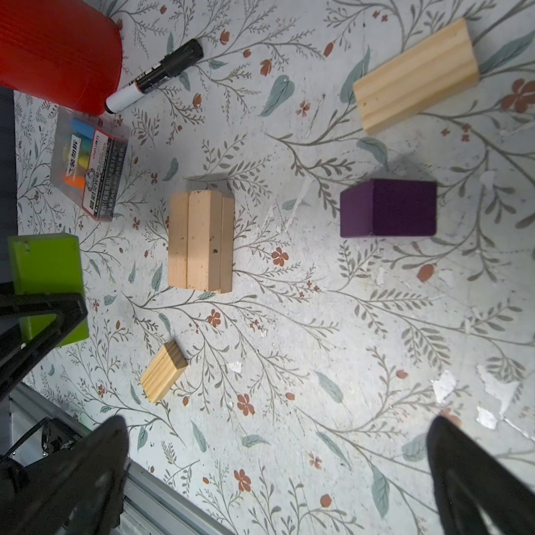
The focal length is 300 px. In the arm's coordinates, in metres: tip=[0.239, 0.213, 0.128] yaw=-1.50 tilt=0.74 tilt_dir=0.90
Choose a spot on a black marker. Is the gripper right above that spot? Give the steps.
Black marker: at (156, 73)
Going straight down, the gripper lands at: (379, 345)
Gap right in the image: about -0.197 m
Gap up in the image: about 0.217 m
Image right, in the arm's axes = (cos(yaw), sin(yaw)) = (cos(-1.50), sin(-1.50)) = (0.071, -0.997)
Image up, in the arm's axes = (-sin(yaw), cos(yaw)) = (0.997, 0.071)
Move = gap right * image right + gap up * image up = -0.197 * (0.071, -0.997) + 0.217 * (0.997, 0.071) = (0.202, 0.212) m
Goal = tip + move = (0.239, 0.213) + (0.202, 0.212) = (0.441, 0.425) m
Distance to move = sqrt(0.202^2 + 0.212^2) = 0.293 m
Lined up (within 0.02 m)? 0.293 >= 0.02, so no
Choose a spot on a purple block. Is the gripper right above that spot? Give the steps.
Purple block: at (389, 208)
Going straight down, the gripper lands at: (379, 345)
Gap right in the image: about 0.013 m
Gap up in the image: about 0.077 m
Image right, in the arm's axes = (cos(yaw), sin(yaw)) = (cos(-1.50), sin(-1.50)) = (0.071, -0.997)
Image up, in the arm's axes = (-sin(yaw), cos(yaw)) = (0.997, 0.071)
Move = gap right * image right + gap up * image up = 0.013 * (0.071, -0.997) + 0.077 * (0.997, 0.071) = (0.078, -0.007) m
Goal = tip + move = (0.239, 0.213) + (0.078, -0.007) = (0.317, 0.206) m
Distance to move = sqrt(0.078^2 + (-0.007)^2) = 0.078 m
Lined up (within 0.02 m)? 0.078 >= 0.02, so no
